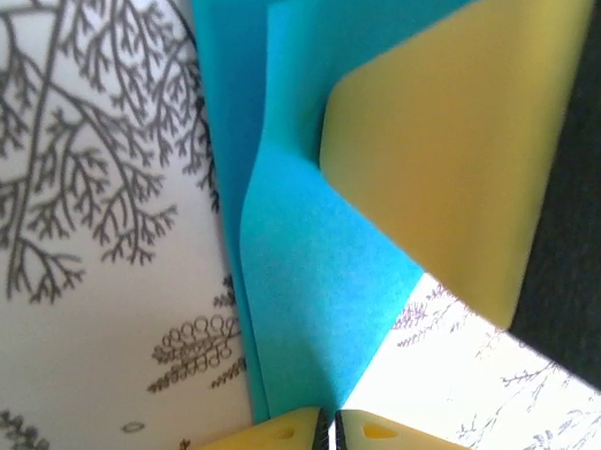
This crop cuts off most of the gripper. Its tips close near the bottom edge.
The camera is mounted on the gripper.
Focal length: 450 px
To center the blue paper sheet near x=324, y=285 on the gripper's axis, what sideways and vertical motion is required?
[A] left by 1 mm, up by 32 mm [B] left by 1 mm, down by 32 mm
[A]
